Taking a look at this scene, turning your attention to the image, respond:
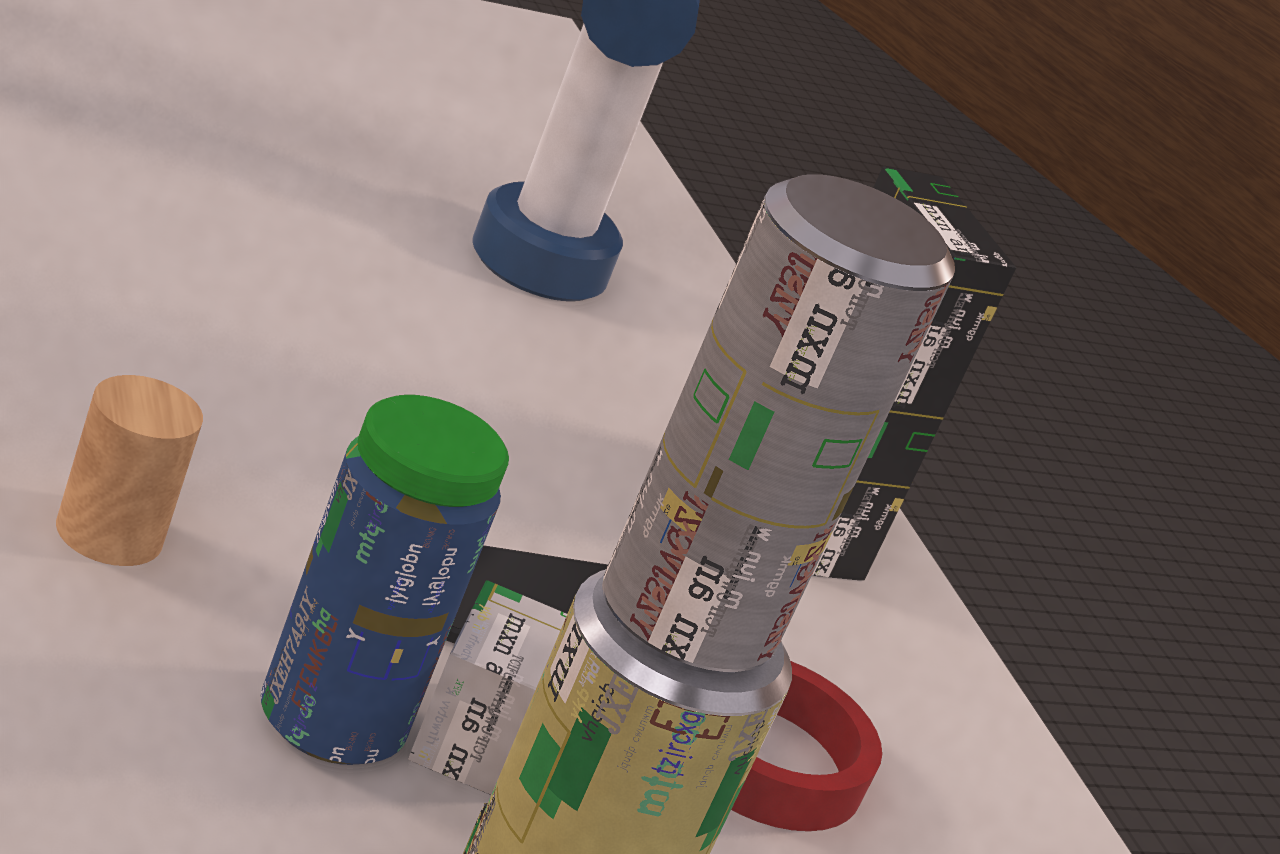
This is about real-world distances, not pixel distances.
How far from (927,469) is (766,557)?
2362 mm

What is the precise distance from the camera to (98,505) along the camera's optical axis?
43.22 inches

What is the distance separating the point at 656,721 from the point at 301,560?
1.613 feet

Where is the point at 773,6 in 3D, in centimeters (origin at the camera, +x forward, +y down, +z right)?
(424.4, -69.7, 22.1)

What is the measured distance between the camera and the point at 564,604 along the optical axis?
119.6cm

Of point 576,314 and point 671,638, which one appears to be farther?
point 576,314

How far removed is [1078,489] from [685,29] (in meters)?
1.83

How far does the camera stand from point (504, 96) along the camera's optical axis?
5.586 ft

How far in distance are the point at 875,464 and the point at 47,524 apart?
41.2 cm

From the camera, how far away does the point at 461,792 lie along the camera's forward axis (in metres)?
1.06

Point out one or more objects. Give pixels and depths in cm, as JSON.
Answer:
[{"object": "box", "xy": [487, 687], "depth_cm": 104.6}, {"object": "can", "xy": [775, 421], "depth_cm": 66.3}]

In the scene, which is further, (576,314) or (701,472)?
(576,314)

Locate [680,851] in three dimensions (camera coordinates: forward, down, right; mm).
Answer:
(729, 121, 12)

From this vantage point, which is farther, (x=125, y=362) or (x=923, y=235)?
(x=125, y=362)

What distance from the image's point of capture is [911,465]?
1292mm

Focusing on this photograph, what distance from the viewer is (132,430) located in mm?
1079

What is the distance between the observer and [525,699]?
1045 millimetres

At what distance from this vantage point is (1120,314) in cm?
364.5
